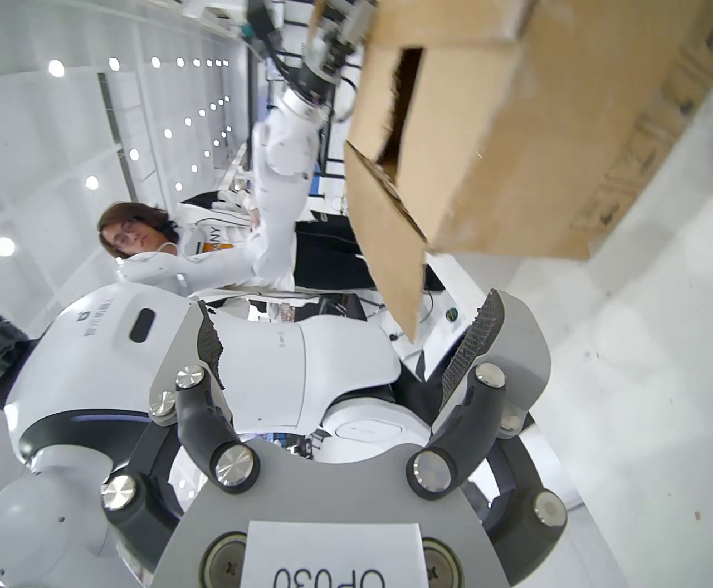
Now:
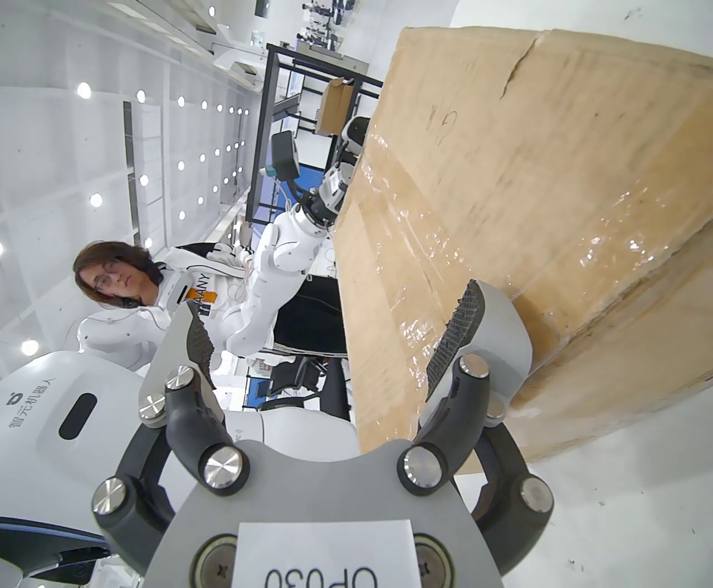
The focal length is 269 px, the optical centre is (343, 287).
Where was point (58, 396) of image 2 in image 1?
[121, 311]
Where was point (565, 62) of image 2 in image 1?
out of view
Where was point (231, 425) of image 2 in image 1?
[274, 329]
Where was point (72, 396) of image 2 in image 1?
[134, 311]
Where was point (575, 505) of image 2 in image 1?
[582, 303]
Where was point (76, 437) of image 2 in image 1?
[145, 341]
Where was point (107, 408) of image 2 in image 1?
[166, 319]
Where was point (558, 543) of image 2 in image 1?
[571, 340]
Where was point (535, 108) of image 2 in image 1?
out of view
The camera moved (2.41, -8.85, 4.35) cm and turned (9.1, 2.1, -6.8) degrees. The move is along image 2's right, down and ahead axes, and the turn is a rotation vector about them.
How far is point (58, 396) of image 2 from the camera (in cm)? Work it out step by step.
Same point in image 1: (121, 311)
Lens distortion: too large to triangulate
Depth ~ 34.2 cm
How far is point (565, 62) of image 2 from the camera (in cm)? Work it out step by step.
Same point in image 1: out of view, so can't triangulate
Depth ~ 8.5 cm
